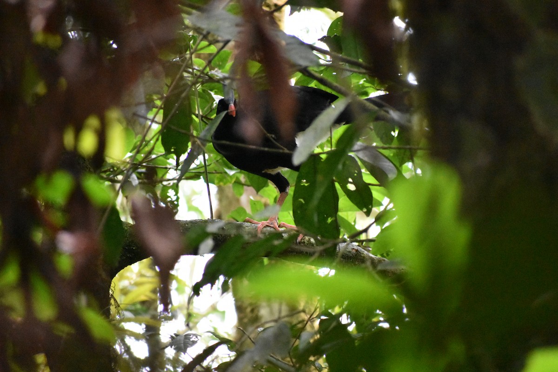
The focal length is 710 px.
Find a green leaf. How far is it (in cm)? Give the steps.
Location: (320, 288)
Endpoints: (239, 285), (397, 300)
Apparent size = sqrt((397 - 239)**2 + (300 - 285)**2) = 159 px
Real size ~ 17.7 cm
Distance from the camera = focal length * real size / apparent size = 710 * 17.7 / 159 = 79.0 cm
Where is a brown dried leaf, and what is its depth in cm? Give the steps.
Location: (158, 238)
Endpoints: (146, 197), (167, 310)
Apparent size = sqrt((167 - 146)**2 + (310 - 197)**2) = 115 px
Real size ~ 14.0 cm
Distance from the camera = focal length * real size / apparent size = 710 * 14.0 / 115 = 86.4 cm
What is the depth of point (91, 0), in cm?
86.1
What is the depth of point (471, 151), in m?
0.809
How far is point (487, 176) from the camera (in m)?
0.799
